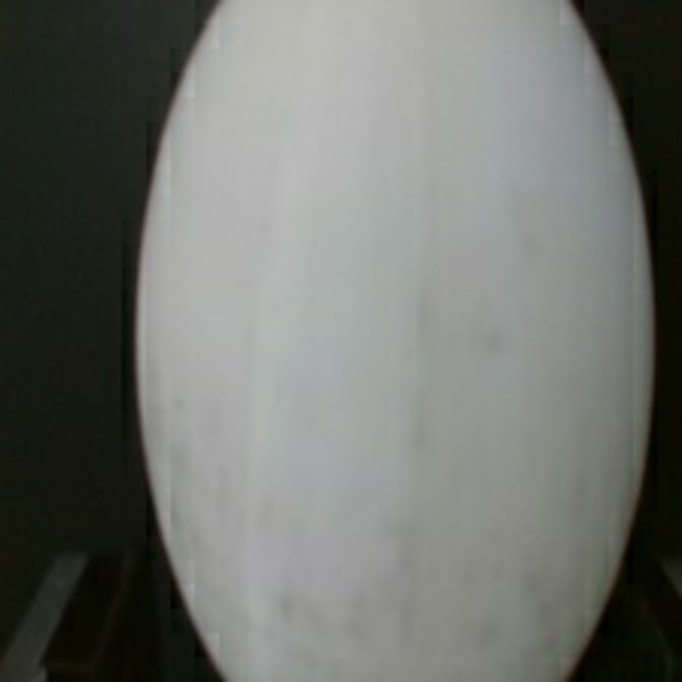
depth at the bulb located at <397, 336> (m) ... 0.04
the spot at <613, 415> depth (m) ... 0.04
the spot at <80, 540> camera depth (m) ... 0.13
the spot at <555, 318>-to-spot at <662, 494> depth gap (m) ... 0.05
closer to viewer the spot at <607, 299> vs the spot at <126, 479> ... spot at <607, 299>
the spot at <38, 631> z-depth (m) ... 0.07
